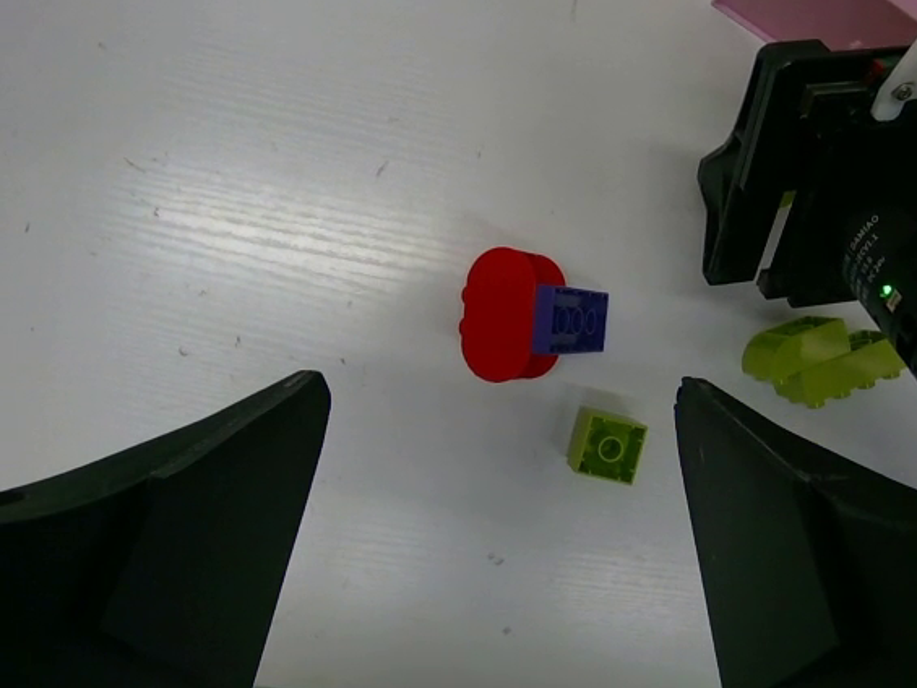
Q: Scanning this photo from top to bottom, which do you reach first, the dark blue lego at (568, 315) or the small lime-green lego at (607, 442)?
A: the dark blue lego
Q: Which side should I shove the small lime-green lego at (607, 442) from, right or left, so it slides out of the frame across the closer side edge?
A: left
